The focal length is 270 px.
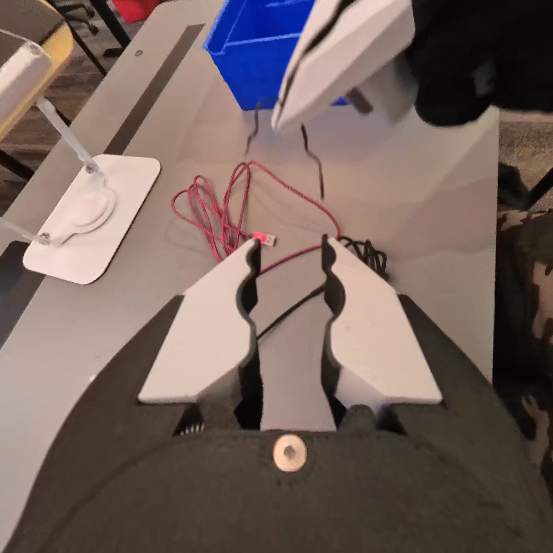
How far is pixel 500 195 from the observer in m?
0.508

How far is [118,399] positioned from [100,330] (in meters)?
0.350

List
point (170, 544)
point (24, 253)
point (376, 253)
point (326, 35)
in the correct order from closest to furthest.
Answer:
1. point (170, 544)
2. point (326, 35)
3. point (376, 253)
4. point (24, 253)

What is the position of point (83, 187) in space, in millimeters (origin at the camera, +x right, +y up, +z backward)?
(-325, 153, -469)

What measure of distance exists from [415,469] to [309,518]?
0.066 feet

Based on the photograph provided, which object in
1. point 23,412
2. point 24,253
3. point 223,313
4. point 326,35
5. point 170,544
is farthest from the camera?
point 24,253

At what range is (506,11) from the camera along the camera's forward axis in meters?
0.106

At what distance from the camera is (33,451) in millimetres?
323

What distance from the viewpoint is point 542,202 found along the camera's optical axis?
91.7 cm

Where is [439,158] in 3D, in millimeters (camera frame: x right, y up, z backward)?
(205, 149, -316)

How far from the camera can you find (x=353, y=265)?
4.19 inches

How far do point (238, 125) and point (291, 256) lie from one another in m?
0.265

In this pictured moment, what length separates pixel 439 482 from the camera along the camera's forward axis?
1.77 inches

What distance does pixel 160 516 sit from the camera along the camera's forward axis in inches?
1.75

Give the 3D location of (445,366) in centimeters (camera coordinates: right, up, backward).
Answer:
(4.4, -2.3, -6.7)

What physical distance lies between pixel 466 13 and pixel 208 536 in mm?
188

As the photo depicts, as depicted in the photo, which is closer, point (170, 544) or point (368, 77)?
point (170, 544)

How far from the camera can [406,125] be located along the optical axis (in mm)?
346

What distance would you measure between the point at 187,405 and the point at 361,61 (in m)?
0.132

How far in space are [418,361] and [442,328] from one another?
222 millimetres

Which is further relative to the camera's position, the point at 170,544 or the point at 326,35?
the point at 326,35

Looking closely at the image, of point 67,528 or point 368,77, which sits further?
point 368,77

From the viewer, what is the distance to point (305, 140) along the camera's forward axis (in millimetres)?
385
